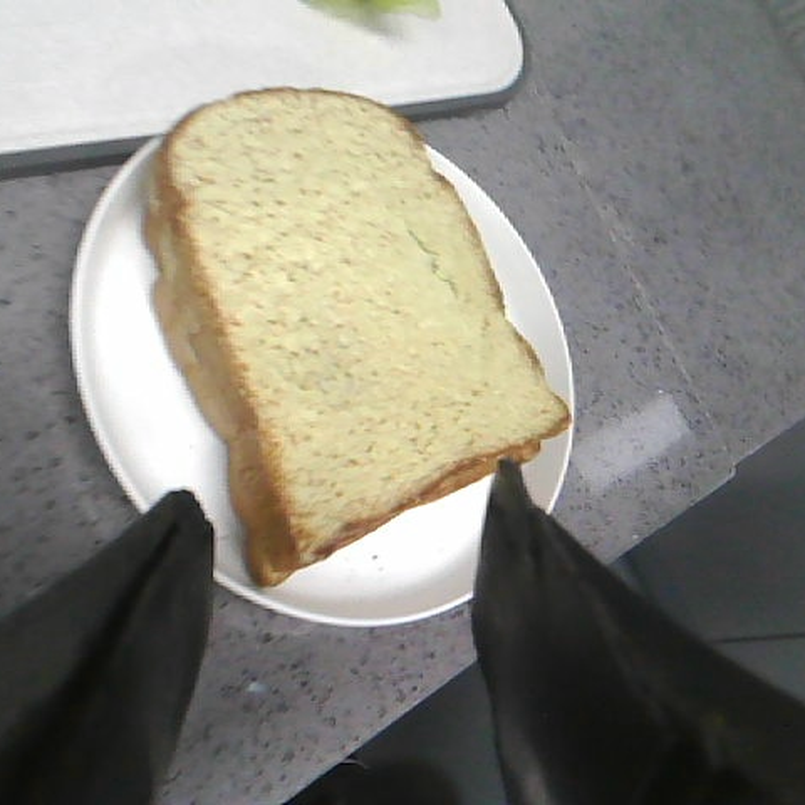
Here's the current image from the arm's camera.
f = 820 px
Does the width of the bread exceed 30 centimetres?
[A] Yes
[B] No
[B] No
